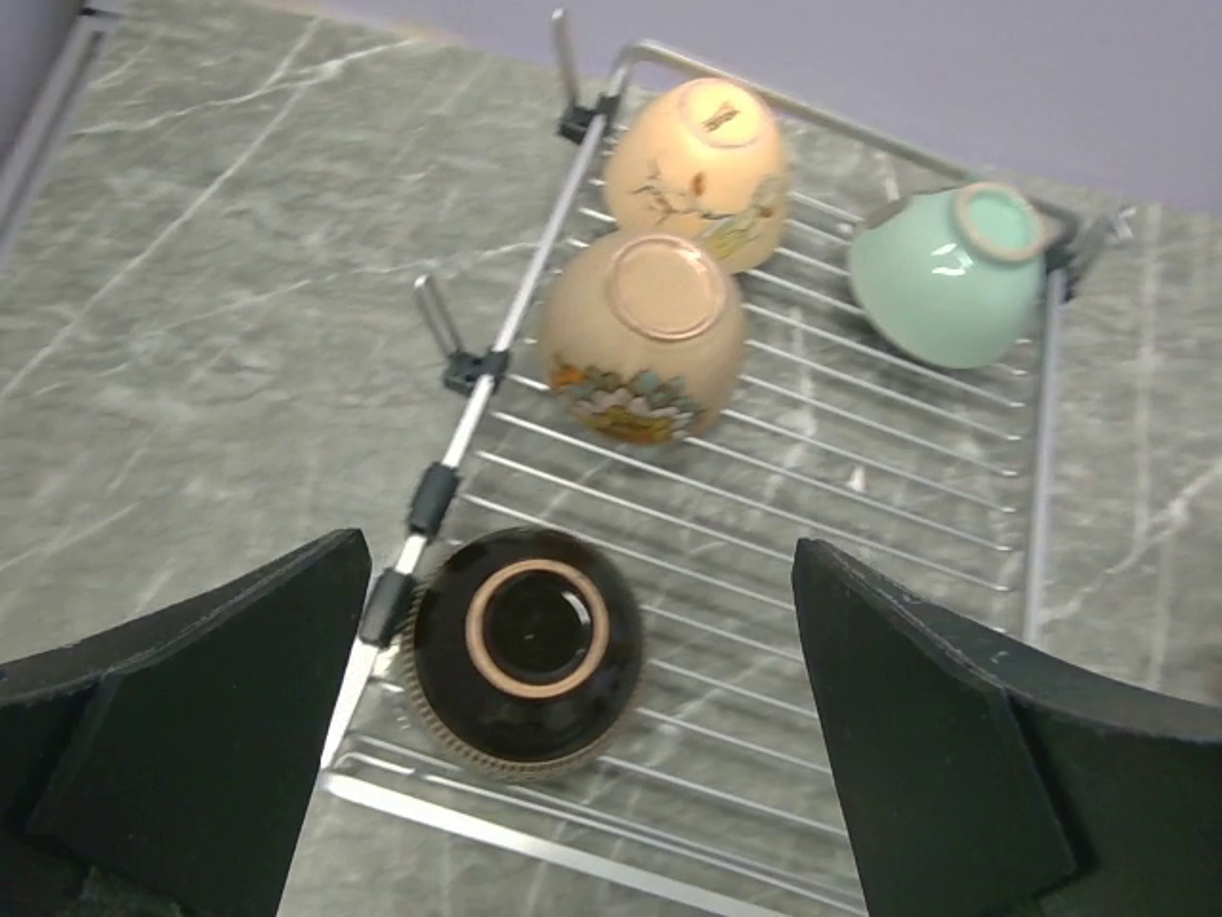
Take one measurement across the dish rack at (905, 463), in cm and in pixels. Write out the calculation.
Real size ≈ 30.0 cm
Edge pixels: (465, 408), (1040, 587)
Size in pixels = √((1040 - 465)² + (587 - 408)²) = 602 px
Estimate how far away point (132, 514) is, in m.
0.37
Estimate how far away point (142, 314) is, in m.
0.41
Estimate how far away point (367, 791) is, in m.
0.27
